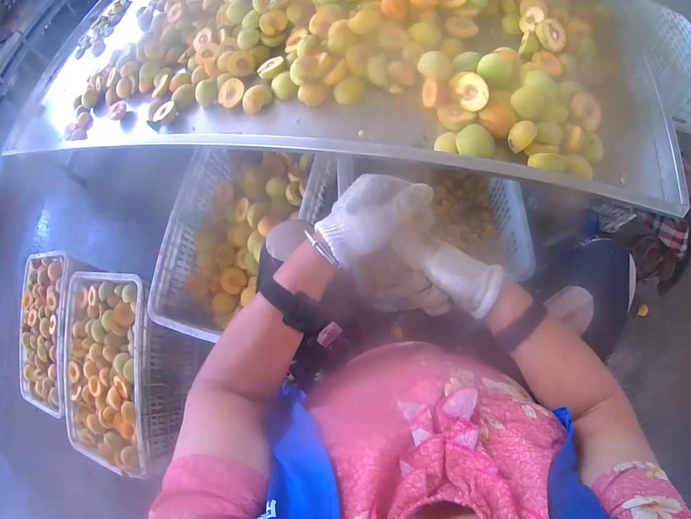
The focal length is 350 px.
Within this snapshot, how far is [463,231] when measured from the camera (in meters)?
0.732

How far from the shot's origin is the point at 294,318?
359 mm

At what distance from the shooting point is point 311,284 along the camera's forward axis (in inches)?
14.54

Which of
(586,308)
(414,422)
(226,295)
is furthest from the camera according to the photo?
(226,295)

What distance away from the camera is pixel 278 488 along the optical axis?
20.6 centimetres

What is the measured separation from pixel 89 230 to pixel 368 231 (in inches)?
54.70

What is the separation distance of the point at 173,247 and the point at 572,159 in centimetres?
83.6

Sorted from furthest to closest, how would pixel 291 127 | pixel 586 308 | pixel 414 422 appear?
pixel 291 127, pixel 586 308, pixel 414 422

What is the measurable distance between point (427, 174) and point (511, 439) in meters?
0.735

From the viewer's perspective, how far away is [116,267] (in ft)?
3.764

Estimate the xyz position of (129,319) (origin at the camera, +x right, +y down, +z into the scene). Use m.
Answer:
(-0.541, 0.149, 0.732)

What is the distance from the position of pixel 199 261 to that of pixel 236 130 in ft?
1.175

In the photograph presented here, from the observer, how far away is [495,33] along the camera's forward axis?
22.31 inches

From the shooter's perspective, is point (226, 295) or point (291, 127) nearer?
point (291, 127)

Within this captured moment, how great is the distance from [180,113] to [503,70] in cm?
66.7

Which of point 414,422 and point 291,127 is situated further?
point 291,127

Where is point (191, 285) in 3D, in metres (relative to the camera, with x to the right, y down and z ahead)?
(-0.386, 0.065, 0.806)

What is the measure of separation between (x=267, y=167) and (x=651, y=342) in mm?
1187

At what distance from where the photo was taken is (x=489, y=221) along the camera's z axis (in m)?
0.771

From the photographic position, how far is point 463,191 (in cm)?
81.0

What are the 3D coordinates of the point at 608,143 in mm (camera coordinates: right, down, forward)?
(521, -233, 518)

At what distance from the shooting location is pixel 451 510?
18.1 centimetres
